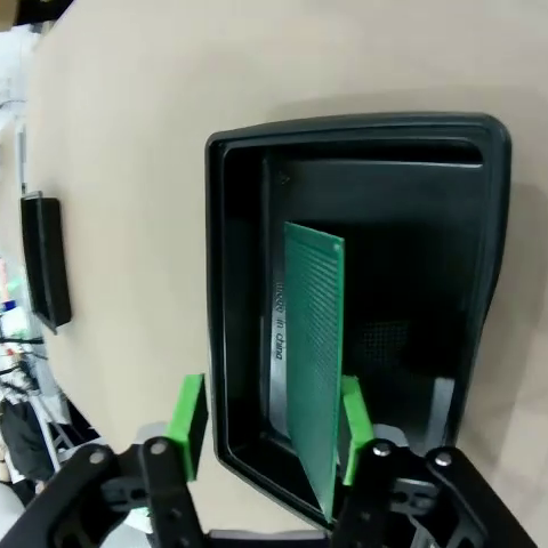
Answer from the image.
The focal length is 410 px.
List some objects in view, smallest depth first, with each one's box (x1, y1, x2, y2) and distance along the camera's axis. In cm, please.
black plastic tray: [207, 114, 510, 527], 14.9 cm
black plastic tray: [21, 192, 72, 333], 45.1 cm

